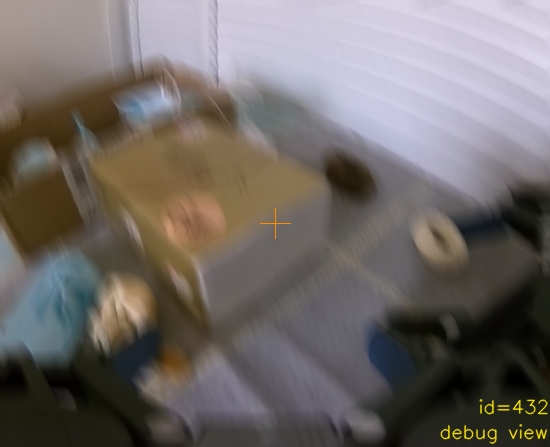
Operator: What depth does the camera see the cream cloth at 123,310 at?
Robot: 0.160 metres
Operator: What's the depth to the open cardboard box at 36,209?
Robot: 0.196 metres
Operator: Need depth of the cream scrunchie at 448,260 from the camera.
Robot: 0.214 metres
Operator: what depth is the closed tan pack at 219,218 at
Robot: 0.162 metres
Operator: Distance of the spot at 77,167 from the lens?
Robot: 0.208 metres
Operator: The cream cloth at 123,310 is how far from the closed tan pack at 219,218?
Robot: 0.070 metres
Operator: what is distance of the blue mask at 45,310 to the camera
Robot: 0.151 metres
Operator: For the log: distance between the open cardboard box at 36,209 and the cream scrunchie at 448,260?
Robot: 0.288 metres
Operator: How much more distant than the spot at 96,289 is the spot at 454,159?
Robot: 0.121 metres
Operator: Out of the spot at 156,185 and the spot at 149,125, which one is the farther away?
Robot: the spot at 149,125
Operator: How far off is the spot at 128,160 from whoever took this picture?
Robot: 0.202 metres
